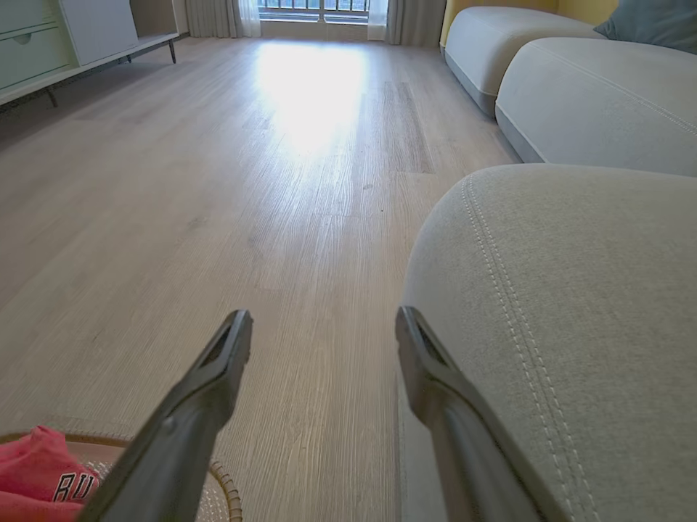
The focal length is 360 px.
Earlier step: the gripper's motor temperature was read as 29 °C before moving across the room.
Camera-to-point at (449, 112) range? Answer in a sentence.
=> It's about 64.4 inches away.
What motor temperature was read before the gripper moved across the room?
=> The motor temperature was 29 °C.
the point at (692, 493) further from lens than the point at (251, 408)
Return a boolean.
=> False
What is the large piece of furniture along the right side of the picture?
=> It is a light grey sofa.
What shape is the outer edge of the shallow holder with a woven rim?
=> Rounded
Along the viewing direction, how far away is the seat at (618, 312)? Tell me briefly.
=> 8.7 inches from the camera.
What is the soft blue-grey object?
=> A cushion
